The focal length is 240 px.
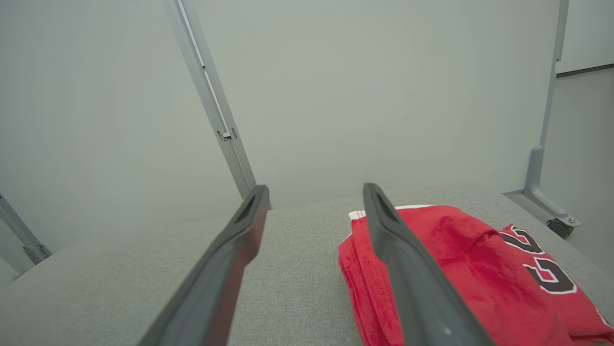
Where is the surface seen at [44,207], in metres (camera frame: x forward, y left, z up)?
(0.940, 1.105, -0.149)

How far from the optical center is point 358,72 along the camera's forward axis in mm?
684

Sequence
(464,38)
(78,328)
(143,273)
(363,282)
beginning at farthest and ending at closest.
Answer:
(464,38) > (143,273) > (78,328) > (363,282)

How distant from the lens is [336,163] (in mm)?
802

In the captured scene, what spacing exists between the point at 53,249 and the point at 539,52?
1.991 metres

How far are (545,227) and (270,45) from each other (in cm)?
70.9

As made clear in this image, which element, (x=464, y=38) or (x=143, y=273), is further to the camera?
(x=464, y=38)

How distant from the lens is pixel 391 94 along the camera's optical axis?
704mm

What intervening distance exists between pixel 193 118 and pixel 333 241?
0.636 meters

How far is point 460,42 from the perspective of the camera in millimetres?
638

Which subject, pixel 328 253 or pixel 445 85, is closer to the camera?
pixel 328 253

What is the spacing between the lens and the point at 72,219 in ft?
3.143

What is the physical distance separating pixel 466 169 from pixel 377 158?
0.999 ft

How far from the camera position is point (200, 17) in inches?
25.32

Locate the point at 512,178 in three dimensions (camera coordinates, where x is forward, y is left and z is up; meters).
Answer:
(0.794, -0.703, -0.021)

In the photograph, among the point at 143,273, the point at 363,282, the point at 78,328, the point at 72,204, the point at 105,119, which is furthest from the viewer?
the point at 72,204

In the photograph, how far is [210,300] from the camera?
0.060m

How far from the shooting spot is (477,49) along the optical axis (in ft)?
2.113

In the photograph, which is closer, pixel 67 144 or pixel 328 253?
pixel 328 253

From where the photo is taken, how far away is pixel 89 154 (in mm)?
831

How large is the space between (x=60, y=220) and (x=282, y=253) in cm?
117.3

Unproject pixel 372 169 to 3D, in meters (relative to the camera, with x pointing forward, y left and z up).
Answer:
(0.805, -0.224, 0.009)

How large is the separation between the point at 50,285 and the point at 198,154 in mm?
492
